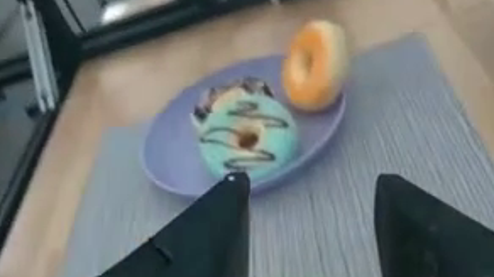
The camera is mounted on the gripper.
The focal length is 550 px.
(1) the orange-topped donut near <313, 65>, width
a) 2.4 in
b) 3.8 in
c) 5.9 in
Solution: a)
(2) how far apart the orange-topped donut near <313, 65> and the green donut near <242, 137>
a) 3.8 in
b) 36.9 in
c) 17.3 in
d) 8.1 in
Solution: a)
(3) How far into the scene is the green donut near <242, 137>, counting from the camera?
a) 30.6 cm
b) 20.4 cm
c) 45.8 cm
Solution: c)
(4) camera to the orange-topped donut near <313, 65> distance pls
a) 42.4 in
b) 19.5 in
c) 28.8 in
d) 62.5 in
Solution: b)
